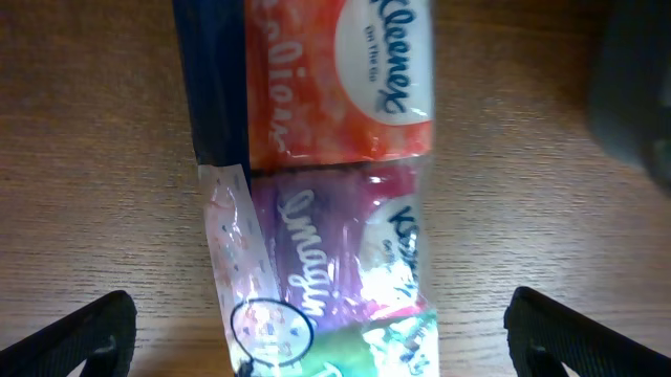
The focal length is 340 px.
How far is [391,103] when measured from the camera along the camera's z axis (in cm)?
8.8

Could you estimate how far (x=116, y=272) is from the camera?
164mm

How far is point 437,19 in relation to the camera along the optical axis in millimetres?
136

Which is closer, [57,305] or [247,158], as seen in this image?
[247,158]

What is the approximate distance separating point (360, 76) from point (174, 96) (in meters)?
0.092

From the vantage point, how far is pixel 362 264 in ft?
0.328

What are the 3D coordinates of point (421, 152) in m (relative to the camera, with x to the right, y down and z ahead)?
(0.024, -0.010, 0.095)

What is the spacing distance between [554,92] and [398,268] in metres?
0.109

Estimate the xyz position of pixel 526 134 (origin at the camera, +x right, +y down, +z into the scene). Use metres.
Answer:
(0.085, -0.024, 0.151)

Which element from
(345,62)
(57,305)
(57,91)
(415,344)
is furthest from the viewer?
(57,305)

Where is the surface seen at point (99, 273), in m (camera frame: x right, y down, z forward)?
(-0.115, 0.041, 0.164)

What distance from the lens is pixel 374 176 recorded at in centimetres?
9.4

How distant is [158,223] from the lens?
157mm

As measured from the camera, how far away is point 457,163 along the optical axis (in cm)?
15.4

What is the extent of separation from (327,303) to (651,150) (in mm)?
166

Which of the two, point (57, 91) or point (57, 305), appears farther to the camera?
point (57, 305)

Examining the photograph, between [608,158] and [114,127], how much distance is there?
0.221m

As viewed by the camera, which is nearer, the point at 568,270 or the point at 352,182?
the point at 352,182

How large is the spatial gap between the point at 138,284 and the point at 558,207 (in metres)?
0.208

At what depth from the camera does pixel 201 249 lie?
16.2 cm

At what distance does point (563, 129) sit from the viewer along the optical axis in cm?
15.1

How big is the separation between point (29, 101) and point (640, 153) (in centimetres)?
26.8

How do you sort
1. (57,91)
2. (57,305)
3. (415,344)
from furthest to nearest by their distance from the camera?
1. (57,305)
2. (57,91)
3. (415,344)
